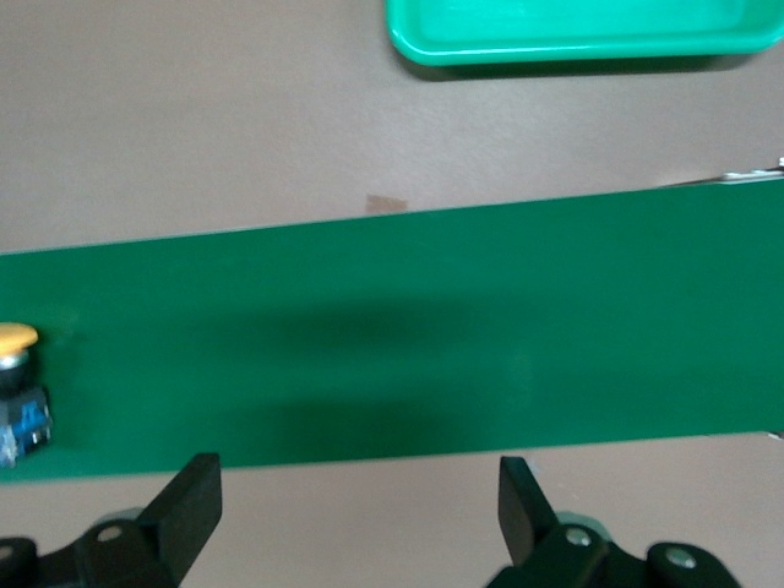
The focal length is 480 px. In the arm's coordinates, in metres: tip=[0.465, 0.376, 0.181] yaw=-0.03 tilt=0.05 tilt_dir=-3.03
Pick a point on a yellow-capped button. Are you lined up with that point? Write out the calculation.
Yellow-capped button: pixel (17, 336)
Going straight down, the gripper lands at: (385, 371)
Gap right in the image ≈ -0.214 m
Gap up in the image ≈ 0.026 m
Image right, in the arm's axes = (cos(yaw), sin(yaw)) = (cos(-0.03), sin(-0.03)) = (1.000, -0.030)
Image up, in the arm's axes = (-sin(yaw), cos(yaw)) = (0.030, 1.000)
Move = gap right * image right + gap up * image up = -0.214 * (1.000, -0.030) + 0.026 * (0.030, 1.000) = (-0.213, 0.032) m
Target = tip + move = (0.465, 0.376) + (-0.213, 0.032) = (0.252, 0.408) m
Distance to move = sqrt((-0.213)^2 + 0.032^2) = 0.215 m
Lined up (within 0.02 m)? 0.215 >= 0.02, so no
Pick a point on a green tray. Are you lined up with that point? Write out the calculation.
Green tray: pixel (434, 31)
Going straight down, the gripper lands at: (385, 371)
Gap right in the image ≈ 0.032 m
Gap up in the image ≈ 0.217 m
Image right, in the arm's axes = (cos(yaw), sin(yaw)) = (cos(-0.03), sin(-0.03)) = (1.000, -0.030)
Image up, in the arm's axes = (-sin(yaw), cos(yaw)) = (0.030, 1.000)
Move = gap right * image right + gap up * image up = 0.032 * (1.000, -0.030) + 0.217 * (0.030, 1.000) = (0.039, 0.216) m
Target = tip + move = (0.465, 0.376) + (0.039, 0.216) = (0.504, 0.592) m
Distance to move = sqrt(0.039^2 + 0.216^2) = 0.219 m
Lined up (within 0.02 m)? 0.219 >= 0.02, so no
